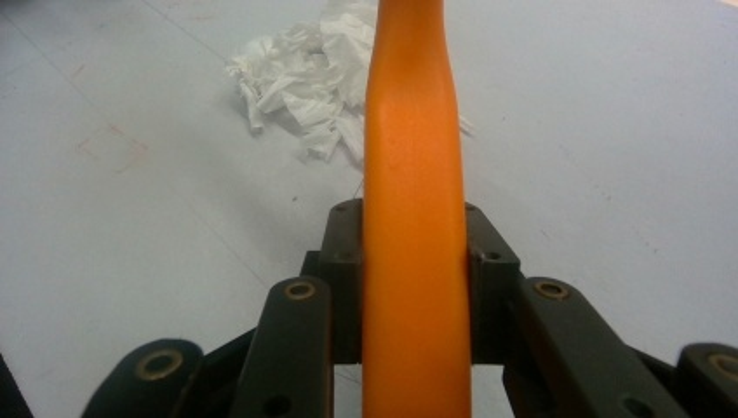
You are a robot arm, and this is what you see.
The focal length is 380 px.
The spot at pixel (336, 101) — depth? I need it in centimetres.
Approximately 23.8 cm.
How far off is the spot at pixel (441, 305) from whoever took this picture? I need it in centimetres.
Its depth is about 7.7 cm.
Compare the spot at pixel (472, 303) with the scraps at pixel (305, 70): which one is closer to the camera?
The closer one is the spot at pixel (472, 303).
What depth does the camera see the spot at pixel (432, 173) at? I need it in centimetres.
About 8.6 cm.
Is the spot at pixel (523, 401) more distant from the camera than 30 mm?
Yes.
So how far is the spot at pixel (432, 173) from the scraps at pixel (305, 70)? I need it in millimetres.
It's about 177 mm.
